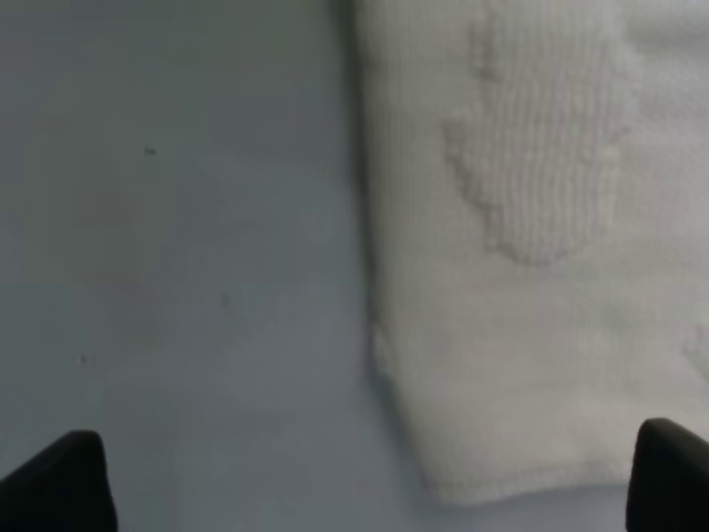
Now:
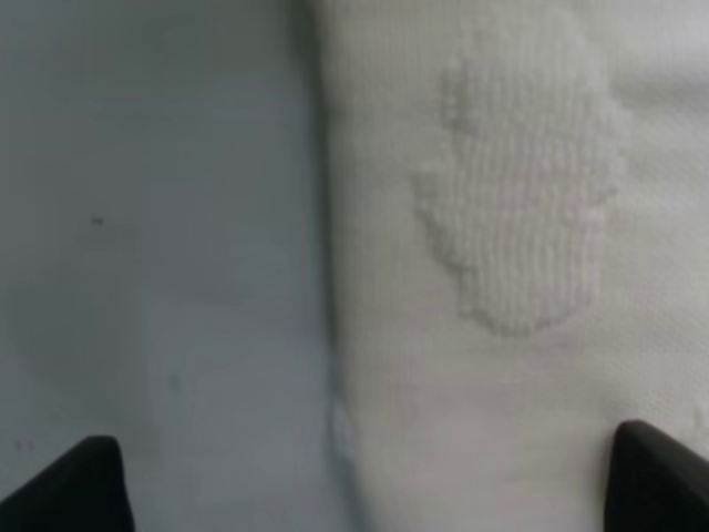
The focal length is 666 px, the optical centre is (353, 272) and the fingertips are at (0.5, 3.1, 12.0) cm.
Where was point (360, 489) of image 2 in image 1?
[398, 402]
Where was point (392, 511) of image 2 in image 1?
[426, 419]
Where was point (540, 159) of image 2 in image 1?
[560, 103]
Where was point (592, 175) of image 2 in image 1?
[607, 116]
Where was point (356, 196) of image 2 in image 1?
[390, 142]
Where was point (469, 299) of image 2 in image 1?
[495, 234]
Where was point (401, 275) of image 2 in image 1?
[433, 214]
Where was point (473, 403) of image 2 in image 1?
[497, 325]
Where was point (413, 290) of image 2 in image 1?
[444, 227]
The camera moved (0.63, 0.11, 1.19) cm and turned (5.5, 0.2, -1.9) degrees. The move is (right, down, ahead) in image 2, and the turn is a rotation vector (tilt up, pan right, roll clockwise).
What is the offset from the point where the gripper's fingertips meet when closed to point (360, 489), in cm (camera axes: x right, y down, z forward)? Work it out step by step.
Same point in image 1: (398, 402)
Lens distortion: small
Corrected for the turn = (398, 402) rotated by (-5.5, -0.2, 1.9) degrees = (391, 471)
Parallax in x = 391 - 360 = 31 px
Pixels from centre = 391 - 353 = 38 px
Depth = (focal length × move right - pixels from centre × move ahead) / parallax = (666 × 0.63 - 38 × 1.19) / 31 = (419.58 - 45.22) / 31 = 374.36 / 31 = 12.1 cm
Right of the camera = (x - centre x) × depth / focal length = (360 - 353) × 12.1 / 666 = 0.1 cm
Down from the camera = (y - centre y) × depth / focal length = (489 - 272) × 12.1 / 666 = 3.9 cm
Offset = (right, down, depth) - fingertips = (0.1, 3.9, 12.1) - (0.5, 3.1, 12.0) = (-0.4, 0.8, 0.1) cm
Between the fingers? yes
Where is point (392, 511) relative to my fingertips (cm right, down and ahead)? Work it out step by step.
Same point in image 1: (426, 419)
Lens distortion: small
Corrected for the turn = (426, 419) rotated by (-5.5, -0.2, 1.9) degrees = (419, 490)
Parallax in x = 419 - 392 = 27 px
Pixels from centre = 419 - 353 = 66 px
Depth = (focal length × move right - pixels from centre × move ahead) / parallax = (666 × 0.63 - 66 × 1.19) / 27 = (419.58 - 78.54) / 27 = 341.04 / 27 = 12.6 cm
Right of the camera = (x - centre x) × depth / focal length = (392 - 353) × 12.6 / 666 = 0.7 cm
Down from the camera = (y - centre y) × depth / focal length = (511 - 272) × 12.6 / 666 = 4.5 cm
Offset = (right, down, depth) - fingertips = (0.7, 4.5, 12.6) - (0.5, 3.1, 12.0) = (0.2, 1.4, 0.6) cm
Between the fingers? maybe
